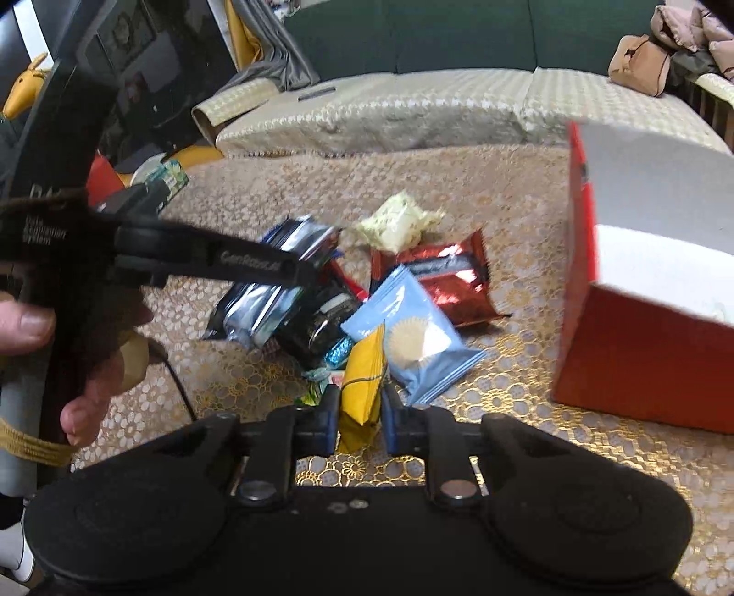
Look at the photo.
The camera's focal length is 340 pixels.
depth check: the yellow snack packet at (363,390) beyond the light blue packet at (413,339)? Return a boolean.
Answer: False
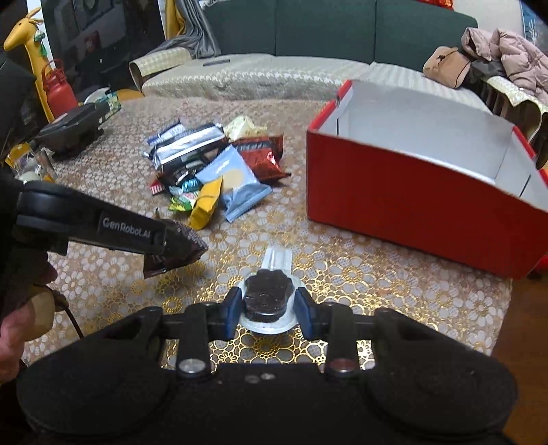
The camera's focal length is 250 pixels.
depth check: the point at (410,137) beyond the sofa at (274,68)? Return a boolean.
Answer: False
